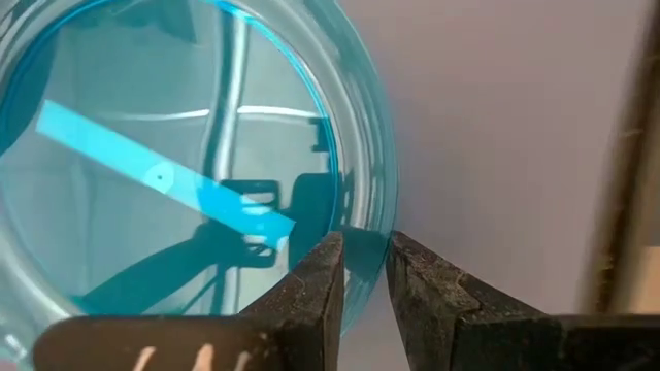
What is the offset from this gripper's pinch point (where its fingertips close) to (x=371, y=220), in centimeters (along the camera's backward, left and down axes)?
(-0.7, -0.4, -0.8)

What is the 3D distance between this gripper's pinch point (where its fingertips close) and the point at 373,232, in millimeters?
10

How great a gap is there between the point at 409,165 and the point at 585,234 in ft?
0.21

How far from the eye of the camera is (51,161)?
0.405ft

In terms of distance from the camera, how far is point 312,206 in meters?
0.12

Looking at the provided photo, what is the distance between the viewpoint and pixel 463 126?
4.27 inches

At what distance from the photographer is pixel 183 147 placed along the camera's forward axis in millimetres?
118

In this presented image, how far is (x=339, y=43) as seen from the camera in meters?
0.11

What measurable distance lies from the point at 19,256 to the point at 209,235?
3.17 inches

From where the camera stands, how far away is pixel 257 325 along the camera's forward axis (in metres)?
0.04

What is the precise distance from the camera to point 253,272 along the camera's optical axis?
12.3 centimetres

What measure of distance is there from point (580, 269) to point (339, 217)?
0.09m

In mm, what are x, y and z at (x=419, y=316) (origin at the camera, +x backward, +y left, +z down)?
(-75, -19, 29)

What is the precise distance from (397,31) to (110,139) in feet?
0.35

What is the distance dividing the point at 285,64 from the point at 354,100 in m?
0.03

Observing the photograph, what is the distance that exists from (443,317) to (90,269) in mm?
134

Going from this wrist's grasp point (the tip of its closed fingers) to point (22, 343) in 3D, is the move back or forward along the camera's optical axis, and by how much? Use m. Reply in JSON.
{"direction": "forward", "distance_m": 0.025}

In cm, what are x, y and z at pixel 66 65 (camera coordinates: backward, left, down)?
(-11.6, 9.3, -4.3)

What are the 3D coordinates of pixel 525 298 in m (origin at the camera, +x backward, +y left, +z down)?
(-0.118, -0.069, 0.039)

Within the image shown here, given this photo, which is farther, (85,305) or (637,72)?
(85,305)

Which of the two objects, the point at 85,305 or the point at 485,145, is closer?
the point at 485,145

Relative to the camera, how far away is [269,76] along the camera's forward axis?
11.2cm

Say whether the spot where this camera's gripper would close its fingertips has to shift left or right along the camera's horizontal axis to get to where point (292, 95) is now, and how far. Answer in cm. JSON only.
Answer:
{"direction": "left", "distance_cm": 2.4}

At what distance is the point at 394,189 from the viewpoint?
114 mm
